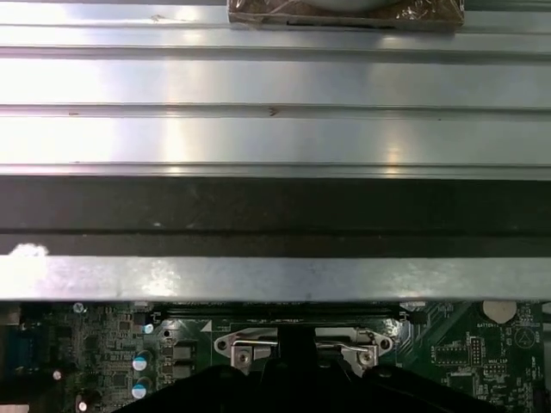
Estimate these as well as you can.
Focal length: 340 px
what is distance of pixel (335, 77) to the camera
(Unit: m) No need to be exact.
0.23 metres
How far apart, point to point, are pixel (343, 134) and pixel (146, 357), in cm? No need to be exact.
19 centimetres
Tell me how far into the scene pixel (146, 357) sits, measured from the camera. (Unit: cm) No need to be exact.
19 centimetres
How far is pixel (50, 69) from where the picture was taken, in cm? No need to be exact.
23 centimetres
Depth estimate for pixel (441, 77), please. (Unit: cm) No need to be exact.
23 centimetres
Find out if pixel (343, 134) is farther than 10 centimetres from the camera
Yes
